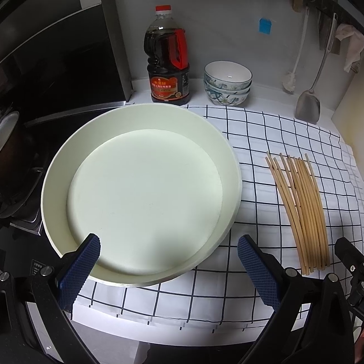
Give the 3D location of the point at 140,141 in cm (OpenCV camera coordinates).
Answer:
(-7.5, -7.5, 30.7)

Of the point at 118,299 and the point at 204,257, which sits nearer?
the point at 204,257

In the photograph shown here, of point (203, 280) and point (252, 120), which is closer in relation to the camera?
point (203, 280)

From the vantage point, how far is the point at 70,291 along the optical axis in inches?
2.27

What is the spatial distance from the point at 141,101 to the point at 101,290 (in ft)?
1.438

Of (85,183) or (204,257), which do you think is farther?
(85,183)

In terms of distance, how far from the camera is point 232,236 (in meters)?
0.245

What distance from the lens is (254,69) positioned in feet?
1.243

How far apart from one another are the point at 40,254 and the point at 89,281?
0.130m

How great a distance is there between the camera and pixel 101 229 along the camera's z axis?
0.226m

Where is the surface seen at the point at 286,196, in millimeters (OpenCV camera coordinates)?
(194, 25, 276)

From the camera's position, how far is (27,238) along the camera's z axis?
0.750 ft

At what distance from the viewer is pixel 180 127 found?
30.4cm

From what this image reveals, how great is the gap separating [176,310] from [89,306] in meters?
0.130

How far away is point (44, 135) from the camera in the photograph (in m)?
0.380

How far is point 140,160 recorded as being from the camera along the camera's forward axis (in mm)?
287

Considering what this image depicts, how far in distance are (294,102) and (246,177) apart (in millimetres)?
375
